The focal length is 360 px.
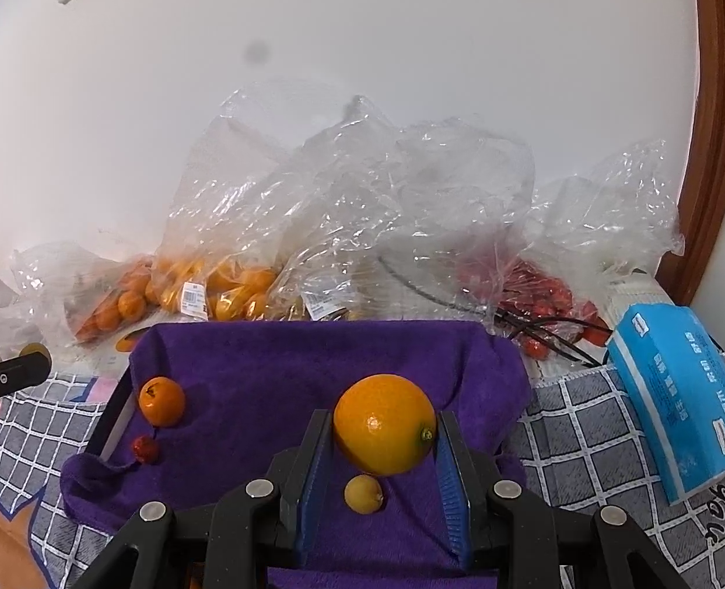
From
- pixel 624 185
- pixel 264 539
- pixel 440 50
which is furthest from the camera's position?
pixel 440 50

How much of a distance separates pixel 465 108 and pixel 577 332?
0.25 meters

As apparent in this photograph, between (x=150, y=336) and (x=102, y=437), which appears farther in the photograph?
(x=150, y=336)

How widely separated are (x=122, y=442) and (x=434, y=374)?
284mm

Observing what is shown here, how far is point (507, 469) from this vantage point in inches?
7.15

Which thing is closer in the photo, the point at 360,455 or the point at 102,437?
the point at 360,455

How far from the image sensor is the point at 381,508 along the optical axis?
0.657 feet

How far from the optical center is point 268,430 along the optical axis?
0.26m

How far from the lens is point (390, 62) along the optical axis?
314 millimetres

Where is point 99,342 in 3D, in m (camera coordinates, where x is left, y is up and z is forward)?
(0.347, -0.052, 0.378)

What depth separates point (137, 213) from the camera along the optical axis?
1.407 ft

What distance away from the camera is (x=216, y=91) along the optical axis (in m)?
0.34

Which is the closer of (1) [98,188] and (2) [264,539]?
(2) [264,539]

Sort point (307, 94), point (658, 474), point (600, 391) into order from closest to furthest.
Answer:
point (658, 474) < point (600, 391) < point (307, 94)

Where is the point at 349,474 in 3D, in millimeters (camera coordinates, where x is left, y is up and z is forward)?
(10, -122, 223)

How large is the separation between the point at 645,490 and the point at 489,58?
41.0 centimetres

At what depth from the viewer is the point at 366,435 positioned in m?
0.10

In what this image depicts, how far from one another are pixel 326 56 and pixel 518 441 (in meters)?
0.39

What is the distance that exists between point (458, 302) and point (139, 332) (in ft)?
1.22

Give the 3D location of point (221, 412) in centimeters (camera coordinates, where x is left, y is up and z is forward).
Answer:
(12.0, -9.7, 27.6)

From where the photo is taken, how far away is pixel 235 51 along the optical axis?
30.8 centimetres

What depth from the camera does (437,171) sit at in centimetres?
19.6

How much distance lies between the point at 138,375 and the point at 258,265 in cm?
17.3
